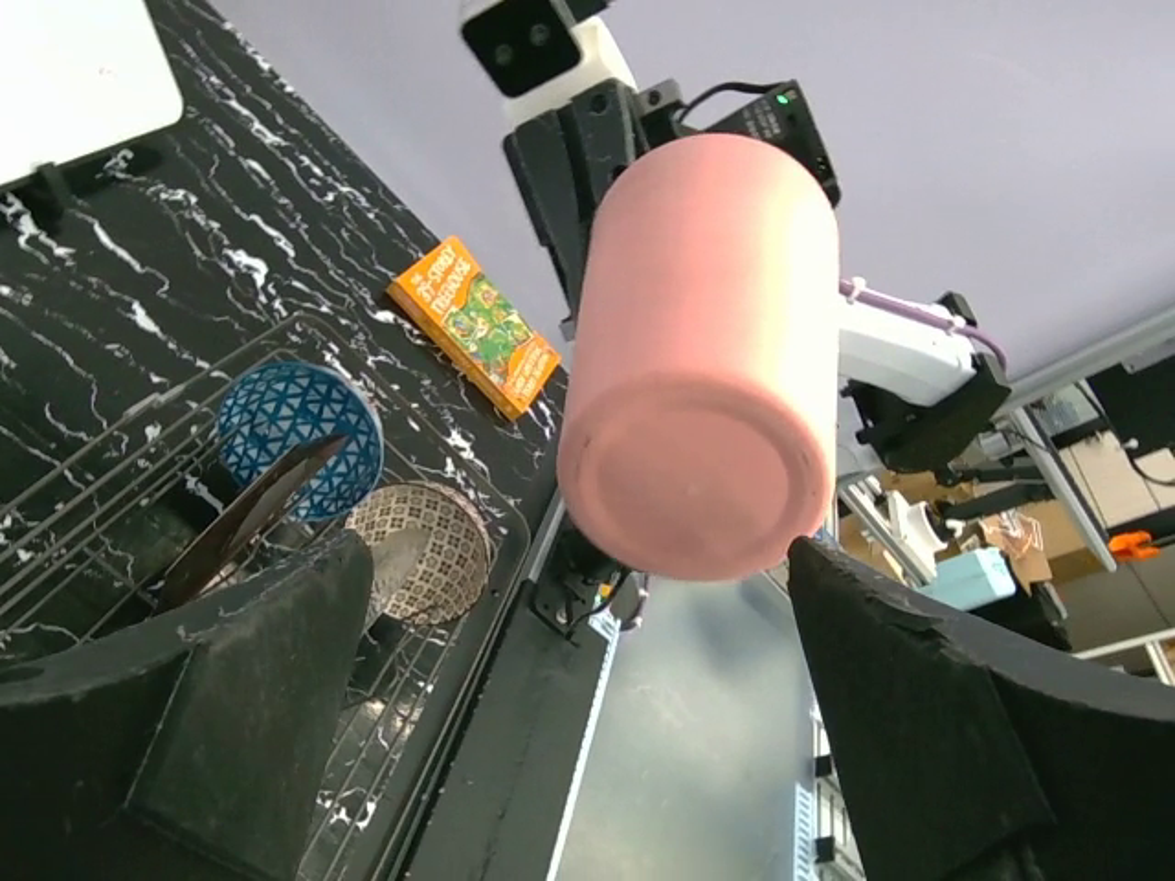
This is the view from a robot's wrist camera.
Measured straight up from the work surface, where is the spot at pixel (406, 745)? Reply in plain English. Relative to the work surface, the height of the spot at pixel (406, 745) is 0.0 cm.
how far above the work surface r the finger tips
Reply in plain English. The tool tip's height over the work surface is 41.3 cm.
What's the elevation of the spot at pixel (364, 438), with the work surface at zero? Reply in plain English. The spot at pixel (364, 438) is 12.0 cm above the work surface.
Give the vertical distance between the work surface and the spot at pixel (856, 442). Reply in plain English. Relative to the work surface, the height of the spot at pixel (856, 442) is 33.2 cm.
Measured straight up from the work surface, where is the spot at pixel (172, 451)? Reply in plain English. Relative to the work surface, the height of the spot at pixel (172, 451) is 0.0 cm.
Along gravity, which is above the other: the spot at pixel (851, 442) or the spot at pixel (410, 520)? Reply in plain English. Of the spot at pixel (851, 442) and the spot at pixel (410, 520), the spot at pixel (851, 442) is higher.
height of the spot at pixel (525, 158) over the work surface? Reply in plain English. Measured up from the work surface, the spot at pixel (525, 158) is at 37.4 cm.
